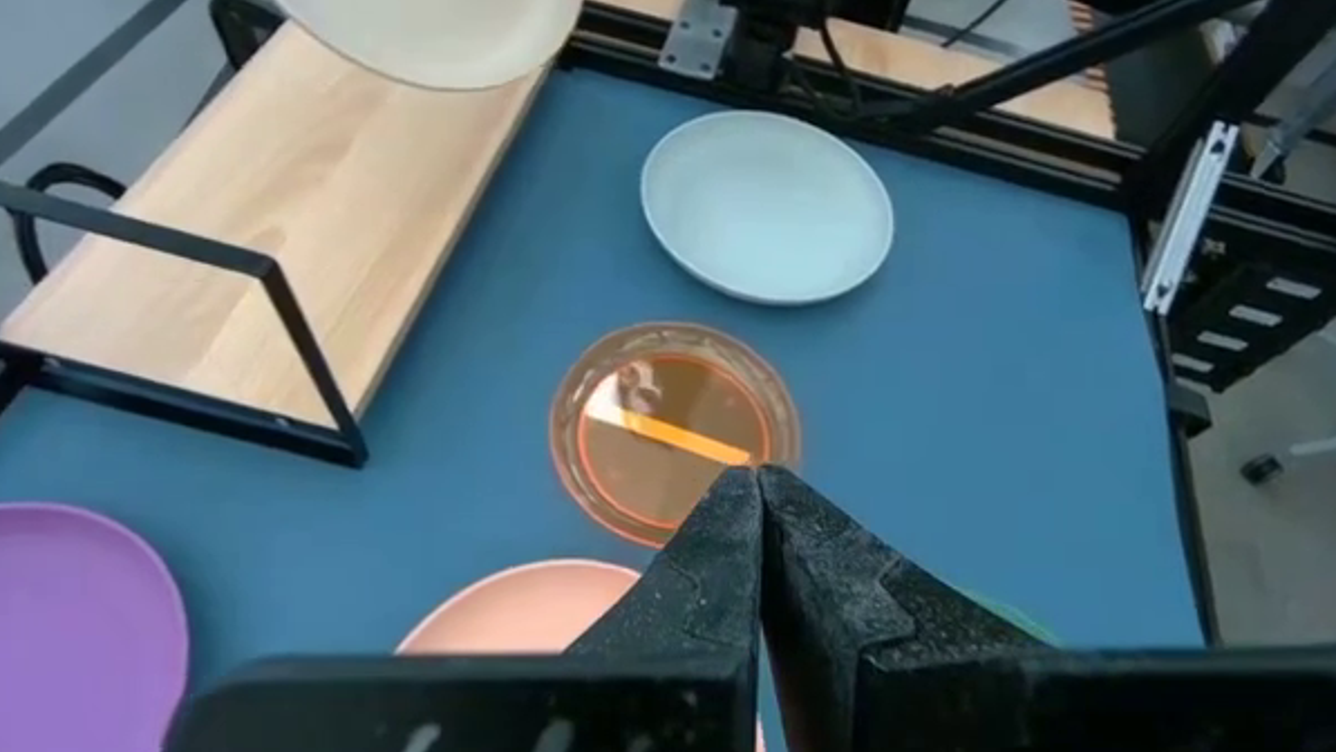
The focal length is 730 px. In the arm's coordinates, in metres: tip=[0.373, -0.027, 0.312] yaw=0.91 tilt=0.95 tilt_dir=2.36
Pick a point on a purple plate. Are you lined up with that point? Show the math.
Purple plate: at (81, 630)
Going straight down, the gripper lands at: (617, 749)
Gap right in the picture ≈ -0.267 m
Gap up in the picture ≈ 0.045 m
Picture right, in the arm's axes = (cos(yaw), sin(yaw)) = (cos(0.91), sin(0.91)) = (0.614, 0.790)
Picture up, in the arm's axes = (-sin(yaw), cos(yaw)) = (-0.790, 0.614)
Move = gap right * picture right + gap up * picture up = -0.267 * (0.614, 0.790) + 0.045 * (-0.790, 0.614) = (-0.199, -0.183) m
Target = tip + move = (0.373, -0.027) + (-0.199, -0.183) = (0.174, -0.210) m
Distance to move = sqrt((-0.199)^2 + (-0.183)^2) = 0.270 m
Lined up (within 0.02 m)? 0.270 >= 0.02, so no
